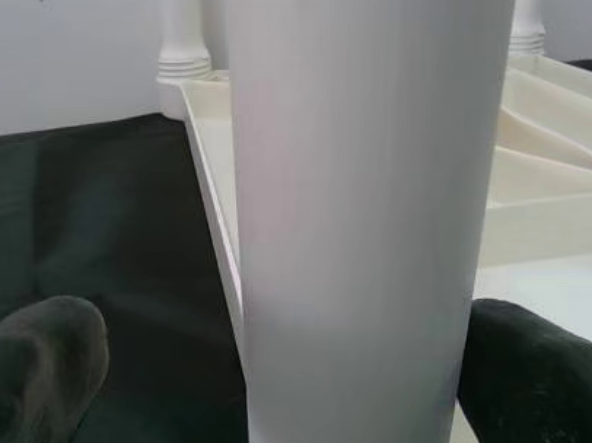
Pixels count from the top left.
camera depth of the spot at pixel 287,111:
2.7 inches
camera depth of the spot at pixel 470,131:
2.9 inches
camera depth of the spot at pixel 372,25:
2.5 inches
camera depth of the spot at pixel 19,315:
3.4 inches
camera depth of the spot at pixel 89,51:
19.6 inches
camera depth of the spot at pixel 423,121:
2.7 inches
